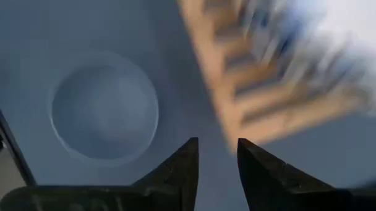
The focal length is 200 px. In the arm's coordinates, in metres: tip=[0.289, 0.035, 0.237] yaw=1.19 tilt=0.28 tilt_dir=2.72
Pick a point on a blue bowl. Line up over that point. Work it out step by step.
Blue bowl: pixel (103, 114)
Going straight down, the gripper lands at: (203, 111)
Offset right in the picture ≈ -0.174 m
Offset up in the picture ≈ -0.004 m
Picture right, in the arm's axes = (cos(yaw), sin(yaw)) = (cos(1.19), sin(1.19)) = (0.372, 0.928)
Picture up, in the arm's axes = (-sin(yaw), cos(yaw)) = (-0.928, 0.372)
Move = offset right × picture right + offset up × picture up = -0.174 × (0.372, 0.928) + (-0.004) × (-0.928, 0.372) = (-0.061, -0.163) m
Target = tip + move = (0.289, 0.035) + (-0.061, -0.163) = (0.228, -0.128) m
Length of the move = √((-0.061)² + (-0.163)²) = 0.174 m
Lined up to begin with (within 0.02 m)? 0.174 ≥ 0.02, so no
